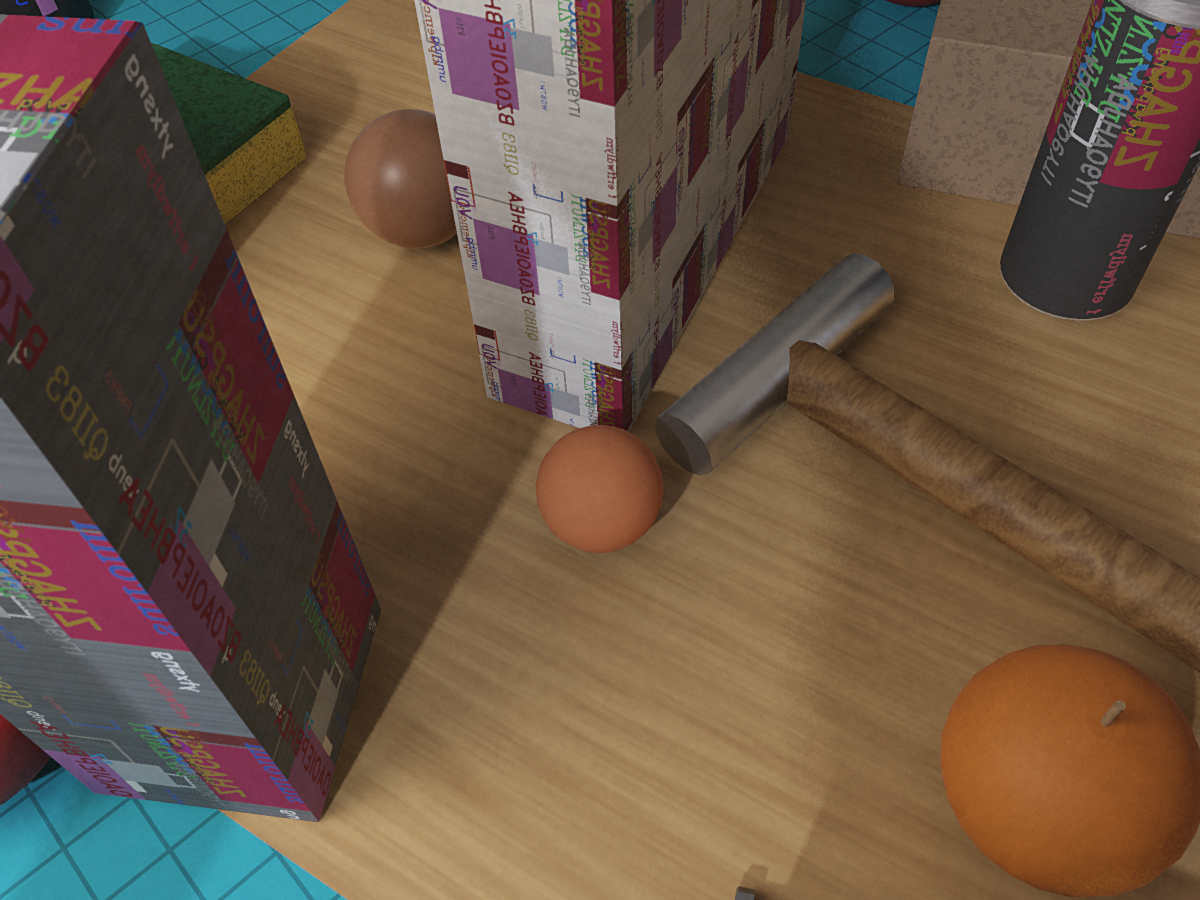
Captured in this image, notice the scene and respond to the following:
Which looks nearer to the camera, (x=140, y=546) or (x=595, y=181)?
(x=140, y=546)

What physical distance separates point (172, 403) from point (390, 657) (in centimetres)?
15.8

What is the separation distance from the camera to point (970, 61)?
42.4 centimetres

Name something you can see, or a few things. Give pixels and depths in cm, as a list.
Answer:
- ball (599,488): 33.7 cm

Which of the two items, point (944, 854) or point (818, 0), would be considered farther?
point (818, 0)

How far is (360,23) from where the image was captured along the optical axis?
57.4cm

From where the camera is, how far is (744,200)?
18.02 inches

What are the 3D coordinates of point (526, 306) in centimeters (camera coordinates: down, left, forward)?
(-4.8, 2.5, 35.9)

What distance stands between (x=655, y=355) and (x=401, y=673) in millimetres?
148

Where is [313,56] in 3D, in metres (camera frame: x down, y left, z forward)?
(-0.206, 0.150, 0.557)

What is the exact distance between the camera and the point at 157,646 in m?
0.225

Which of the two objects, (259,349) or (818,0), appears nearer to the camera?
(259,349)

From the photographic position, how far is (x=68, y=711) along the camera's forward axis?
10.47 inches

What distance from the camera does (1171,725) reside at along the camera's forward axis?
0.874 feet

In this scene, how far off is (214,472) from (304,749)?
0.104m

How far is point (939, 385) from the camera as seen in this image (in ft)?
1.338

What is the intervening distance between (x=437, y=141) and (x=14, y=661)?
10.20 inches

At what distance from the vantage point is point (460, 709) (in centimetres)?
33.5
